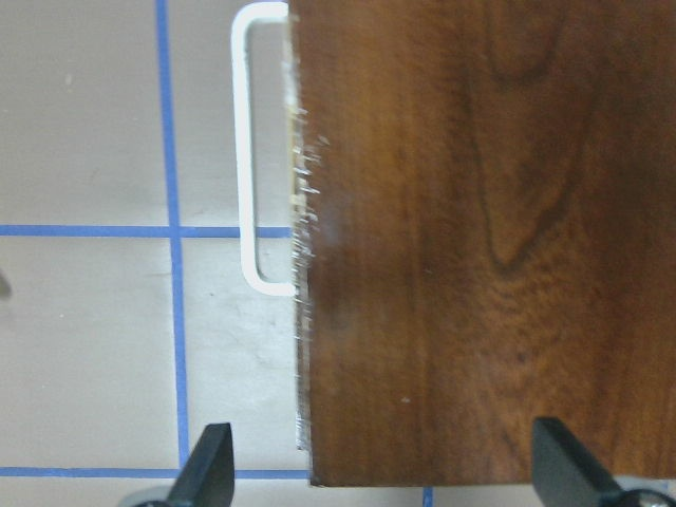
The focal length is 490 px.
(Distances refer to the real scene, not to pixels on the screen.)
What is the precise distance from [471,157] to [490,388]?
11.8 cm

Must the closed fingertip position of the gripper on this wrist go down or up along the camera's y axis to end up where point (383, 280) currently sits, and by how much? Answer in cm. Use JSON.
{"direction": "up", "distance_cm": 4.5}

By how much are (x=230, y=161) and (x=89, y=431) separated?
0.980 ft

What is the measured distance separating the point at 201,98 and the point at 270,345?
235 millimetres

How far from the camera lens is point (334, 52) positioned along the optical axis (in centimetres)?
22.7

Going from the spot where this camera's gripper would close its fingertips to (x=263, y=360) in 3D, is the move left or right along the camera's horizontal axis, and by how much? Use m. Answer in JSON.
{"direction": "left", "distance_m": 0.086}

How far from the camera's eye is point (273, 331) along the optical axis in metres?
0.465

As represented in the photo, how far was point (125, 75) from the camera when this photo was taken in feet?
1.410

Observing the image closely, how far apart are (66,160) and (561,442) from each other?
456mm

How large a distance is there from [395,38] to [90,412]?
445 millimetres

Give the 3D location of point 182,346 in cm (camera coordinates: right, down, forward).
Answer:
(-15.1, 8.7, 46.7)

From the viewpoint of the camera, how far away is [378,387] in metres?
0.253

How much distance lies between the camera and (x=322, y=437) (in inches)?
10.09

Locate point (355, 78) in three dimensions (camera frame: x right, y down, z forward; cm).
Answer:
(0.7, -8.3, 22.9)

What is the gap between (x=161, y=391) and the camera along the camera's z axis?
473mm

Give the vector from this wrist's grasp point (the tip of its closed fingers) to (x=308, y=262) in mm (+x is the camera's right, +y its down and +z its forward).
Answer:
(-28, -54, 82)

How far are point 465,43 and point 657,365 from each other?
0.628ft

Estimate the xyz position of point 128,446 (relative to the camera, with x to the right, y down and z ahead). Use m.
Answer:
(-0.209, 0.188, 0.481)

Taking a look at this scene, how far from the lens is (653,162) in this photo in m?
0.238

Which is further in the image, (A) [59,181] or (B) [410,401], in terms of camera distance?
(A) [59,181]

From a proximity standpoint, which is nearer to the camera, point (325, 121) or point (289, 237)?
point (325, 121)

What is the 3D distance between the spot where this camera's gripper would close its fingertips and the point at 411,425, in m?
0.104

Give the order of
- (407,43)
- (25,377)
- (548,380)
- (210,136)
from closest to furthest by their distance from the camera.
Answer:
(407,43), (548,380), (210,136), (25,377)

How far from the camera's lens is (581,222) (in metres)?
0.242

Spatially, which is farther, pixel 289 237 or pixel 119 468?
pixel 119 468

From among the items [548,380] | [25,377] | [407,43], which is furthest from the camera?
[25,377]

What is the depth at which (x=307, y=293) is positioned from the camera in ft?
0.802
